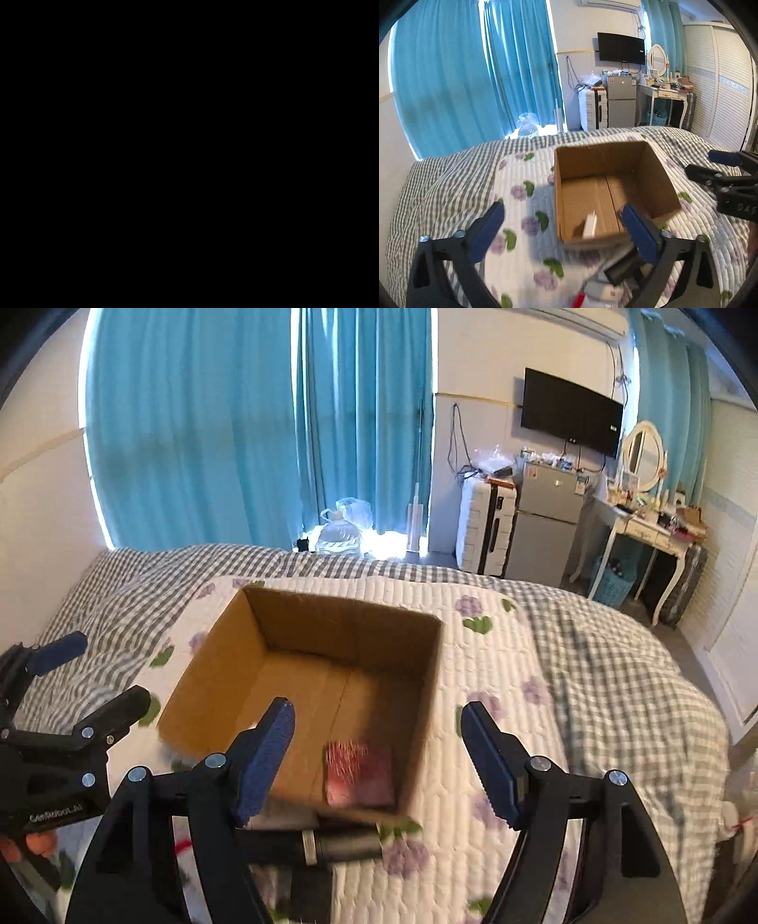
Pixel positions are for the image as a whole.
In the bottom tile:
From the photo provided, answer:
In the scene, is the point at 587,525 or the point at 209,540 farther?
the point at 587,525

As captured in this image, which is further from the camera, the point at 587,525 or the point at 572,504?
the point at 587,525

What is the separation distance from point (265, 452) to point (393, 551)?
46.14 inches

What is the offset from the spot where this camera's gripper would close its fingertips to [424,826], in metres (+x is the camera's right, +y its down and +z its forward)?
(0.042, 0.155, 0.101)

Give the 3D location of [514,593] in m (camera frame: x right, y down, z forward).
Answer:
(0.234, -0.058, 0.461)

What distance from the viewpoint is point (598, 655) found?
0.34 m

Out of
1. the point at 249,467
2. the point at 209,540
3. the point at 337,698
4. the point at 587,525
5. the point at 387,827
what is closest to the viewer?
the point at 387,827

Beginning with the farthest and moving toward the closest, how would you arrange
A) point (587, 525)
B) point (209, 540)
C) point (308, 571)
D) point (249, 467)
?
point (587, 525) → point (249, 467) → point (209, 540) → point (308, 571)

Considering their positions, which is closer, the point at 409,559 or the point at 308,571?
the point at 308,571

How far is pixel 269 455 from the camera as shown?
4.783 feet

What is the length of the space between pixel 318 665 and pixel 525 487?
1.54m

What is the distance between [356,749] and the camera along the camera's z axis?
0.950 ft

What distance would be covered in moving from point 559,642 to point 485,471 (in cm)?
140.8

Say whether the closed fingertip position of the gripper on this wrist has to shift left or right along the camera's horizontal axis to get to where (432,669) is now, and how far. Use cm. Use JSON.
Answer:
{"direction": "right", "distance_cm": 4.8}

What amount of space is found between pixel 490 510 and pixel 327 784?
62.04 inches

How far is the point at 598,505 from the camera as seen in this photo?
135.9cm

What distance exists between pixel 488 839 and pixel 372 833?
0.358 ft

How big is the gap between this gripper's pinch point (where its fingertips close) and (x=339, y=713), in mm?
208

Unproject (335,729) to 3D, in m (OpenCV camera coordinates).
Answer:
(-0.048, 0.114, 0.308)

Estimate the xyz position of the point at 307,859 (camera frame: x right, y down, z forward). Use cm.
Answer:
(-6.2, 20.3, 18.8)

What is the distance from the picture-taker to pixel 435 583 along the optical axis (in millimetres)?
463

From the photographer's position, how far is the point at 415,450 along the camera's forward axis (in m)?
1.76

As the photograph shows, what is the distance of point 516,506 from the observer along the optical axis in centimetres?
142.6

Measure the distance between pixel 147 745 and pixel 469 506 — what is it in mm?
1686

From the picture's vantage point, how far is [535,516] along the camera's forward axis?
1.41 m

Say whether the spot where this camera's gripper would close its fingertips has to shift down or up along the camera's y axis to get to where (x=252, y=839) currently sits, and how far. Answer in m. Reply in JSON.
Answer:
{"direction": "down", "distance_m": 0.152}

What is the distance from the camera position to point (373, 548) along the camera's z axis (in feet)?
6.95
